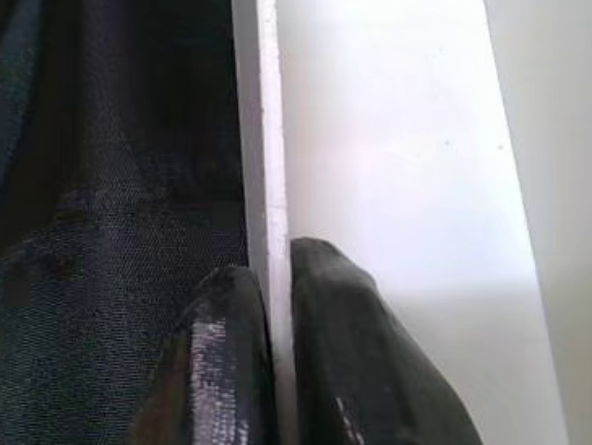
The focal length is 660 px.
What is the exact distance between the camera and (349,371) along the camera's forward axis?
0.068 m

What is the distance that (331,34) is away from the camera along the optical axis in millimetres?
158

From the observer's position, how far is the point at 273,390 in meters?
0.075

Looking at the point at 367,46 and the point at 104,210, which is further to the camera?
the point at 367,46

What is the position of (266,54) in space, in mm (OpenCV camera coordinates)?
(-4, -23, 90)

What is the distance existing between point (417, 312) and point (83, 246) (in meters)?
0.069

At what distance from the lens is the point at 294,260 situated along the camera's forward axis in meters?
0.084

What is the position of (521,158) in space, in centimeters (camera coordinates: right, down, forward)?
(5.1, -1.5, 15.7)

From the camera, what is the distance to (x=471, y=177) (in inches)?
6.06

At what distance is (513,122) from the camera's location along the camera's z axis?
6.34 inches

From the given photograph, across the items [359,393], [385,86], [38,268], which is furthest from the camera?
[385,86]

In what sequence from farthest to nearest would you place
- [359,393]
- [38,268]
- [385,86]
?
1. [385,86]
2. [38,268]
3. [359,393]

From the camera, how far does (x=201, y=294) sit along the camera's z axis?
0.081m

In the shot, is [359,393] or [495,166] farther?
[495,166]

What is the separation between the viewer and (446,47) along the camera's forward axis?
16.6cm

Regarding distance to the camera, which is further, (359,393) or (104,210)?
(104,210)

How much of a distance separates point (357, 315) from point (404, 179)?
3.11 inches

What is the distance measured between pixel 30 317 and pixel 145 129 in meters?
0.041

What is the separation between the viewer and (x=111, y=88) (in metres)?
0.127

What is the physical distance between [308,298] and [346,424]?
1.7 centimetres

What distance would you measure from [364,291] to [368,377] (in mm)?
13

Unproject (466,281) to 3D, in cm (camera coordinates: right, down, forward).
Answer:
(3.5, 1.2, 14.4)
